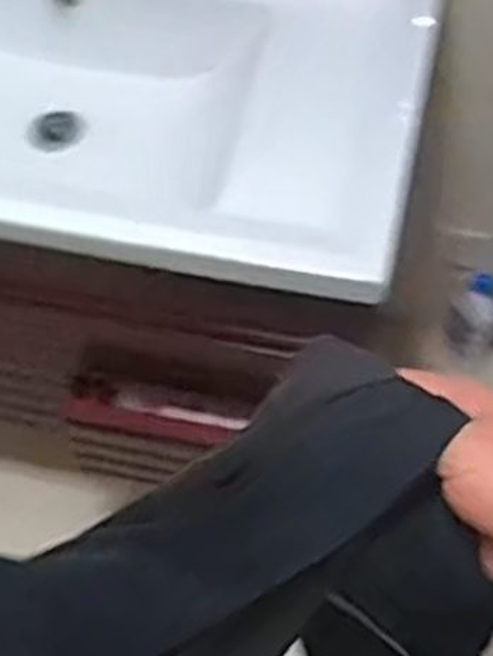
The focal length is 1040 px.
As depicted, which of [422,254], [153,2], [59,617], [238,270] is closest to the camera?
[59,617]

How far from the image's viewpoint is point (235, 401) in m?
1.24

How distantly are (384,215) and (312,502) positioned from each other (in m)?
0.42

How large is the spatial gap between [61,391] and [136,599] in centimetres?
72.9

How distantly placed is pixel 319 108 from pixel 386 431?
0.62m

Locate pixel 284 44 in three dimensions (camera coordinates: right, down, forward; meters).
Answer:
(0.043, -0.320, 1.154)

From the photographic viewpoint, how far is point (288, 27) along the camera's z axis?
114.5 cm

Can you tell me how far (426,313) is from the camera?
165.0cm

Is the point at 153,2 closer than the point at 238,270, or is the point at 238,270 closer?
the point at 238,270

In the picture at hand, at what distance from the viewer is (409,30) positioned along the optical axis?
1046 millimetres

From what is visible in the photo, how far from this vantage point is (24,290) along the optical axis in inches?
45.75

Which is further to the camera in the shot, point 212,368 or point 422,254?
point 422,254

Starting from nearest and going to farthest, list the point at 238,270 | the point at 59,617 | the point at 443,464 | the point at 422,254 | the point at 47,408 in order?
the point at 443,464, the point at 59,617, the point at 238,270, the point at 47,408, the point at 422,254

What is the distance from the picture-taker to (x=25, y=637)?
62.4 cm

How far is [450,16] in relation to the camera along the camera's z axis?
4.235 feet

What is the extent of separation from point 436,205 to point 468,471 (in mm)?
1146

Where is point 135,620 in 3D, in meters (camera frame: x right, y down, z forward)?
(-0.062, 0.163, 0.589)

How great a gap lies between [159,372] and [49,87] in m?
0.36

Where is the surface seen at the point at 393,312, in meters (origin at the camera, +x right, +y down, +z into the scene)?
(0.233, -0.026, 1.645)

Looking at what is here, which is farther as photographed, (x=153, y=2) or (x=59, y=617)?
(x=153, y=2)

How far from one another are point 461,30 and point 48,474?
984 mm

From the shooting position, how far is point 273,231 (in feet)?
3.08

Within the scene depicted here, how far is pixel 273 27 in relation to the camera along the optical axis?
1.15 meters
